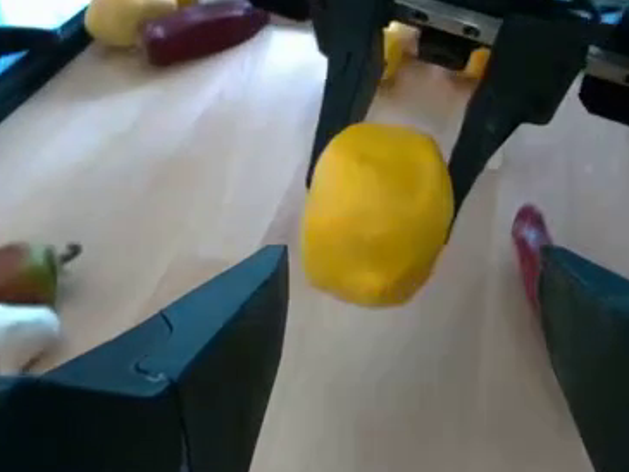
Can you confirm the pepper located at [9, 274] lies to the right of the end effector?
No

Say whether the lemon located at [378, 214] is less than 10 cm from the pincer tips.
Yes

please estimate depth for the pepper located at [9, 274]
29.3 cm

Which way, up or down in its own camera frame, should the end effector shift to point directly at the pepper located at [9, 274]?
Down

